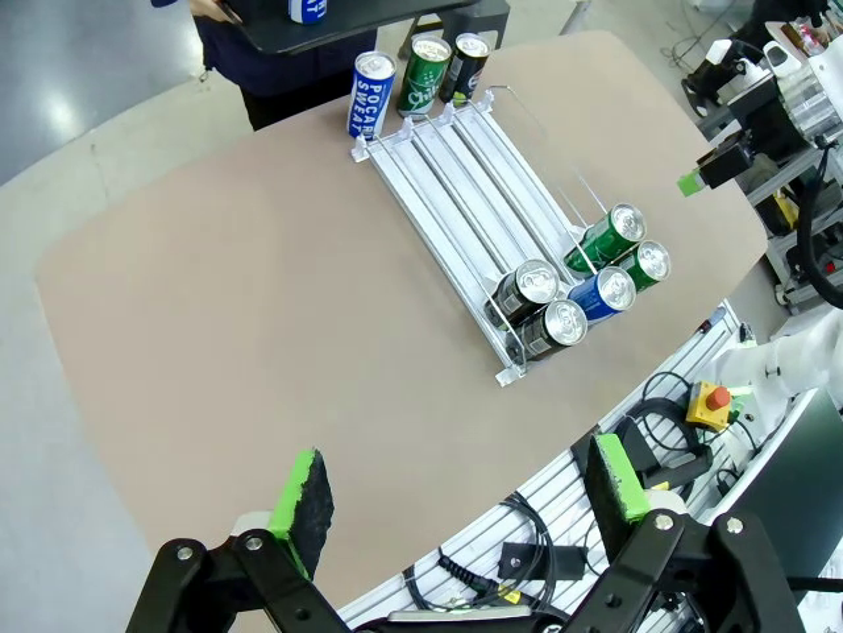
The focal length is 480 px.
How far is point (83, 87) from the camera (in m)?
1.464
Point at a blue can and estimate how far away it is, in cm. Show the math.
Location: (603, 296)
Endpoints: (592, 275), (615, 313)
Span in the image = √((615 - 592)² + (313 - 275)²) = 44 px
Actual span ≈ 4.8 cm
Depth = focal length × actual span / span in the image = 480 × 4.8 / 44 = 52.4 cm
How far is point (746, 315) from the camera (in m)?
1.872
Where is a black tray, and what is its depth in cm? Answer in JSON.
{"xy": [268, 27], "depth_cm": 54.9}
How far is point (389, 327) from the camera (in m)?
0.585
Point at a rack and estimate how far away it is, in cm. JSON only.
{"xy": [481, 207], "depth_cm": 64.9}
